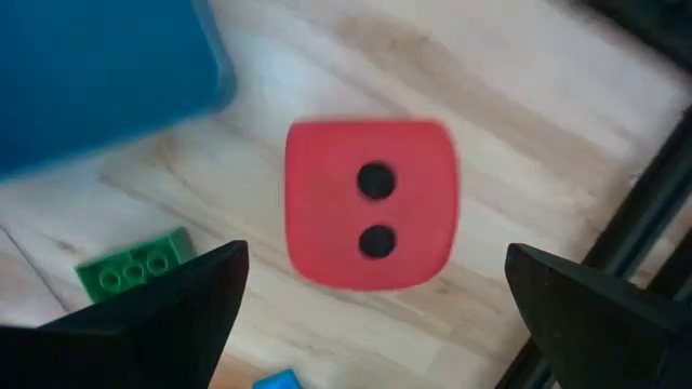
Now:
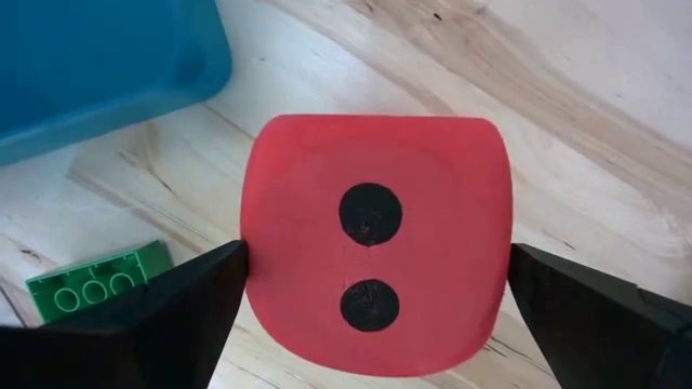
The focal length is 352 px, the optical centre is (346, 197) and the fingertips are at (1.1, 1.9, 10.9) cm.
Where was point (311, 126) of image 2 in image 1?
[328, 130]
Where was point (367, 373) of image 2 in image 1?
[374, 288]
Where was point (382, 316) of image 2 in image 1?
[385, 247]
